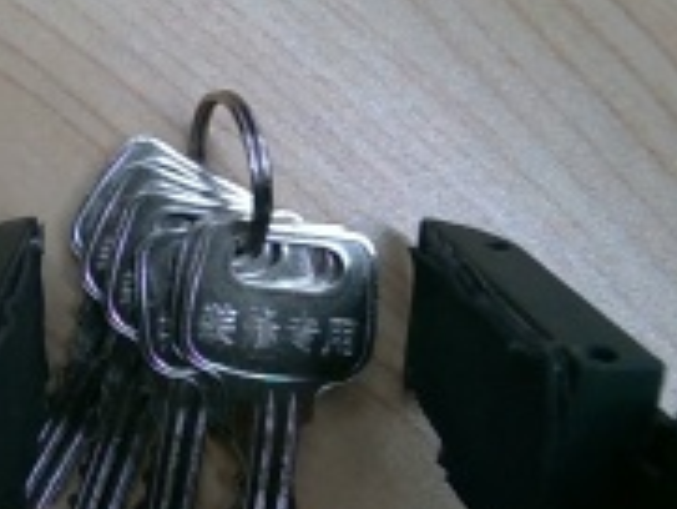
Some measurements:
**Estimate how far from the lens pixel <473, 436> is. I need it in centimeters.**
Around 8.5 centimeters.

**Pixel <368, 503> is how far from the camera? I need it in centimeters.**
Around 11.3 centimeters.

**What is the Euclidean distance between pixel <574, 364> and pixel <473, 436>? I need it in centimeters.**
Around 1.6 centimeters.

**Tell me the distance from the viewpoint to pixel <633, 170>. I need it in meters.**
Around 0.122 meters.

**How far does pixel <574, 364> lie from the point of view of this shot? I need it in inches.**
Around 2.9 inches.

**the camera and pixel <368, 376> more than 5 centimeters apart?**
Yes.

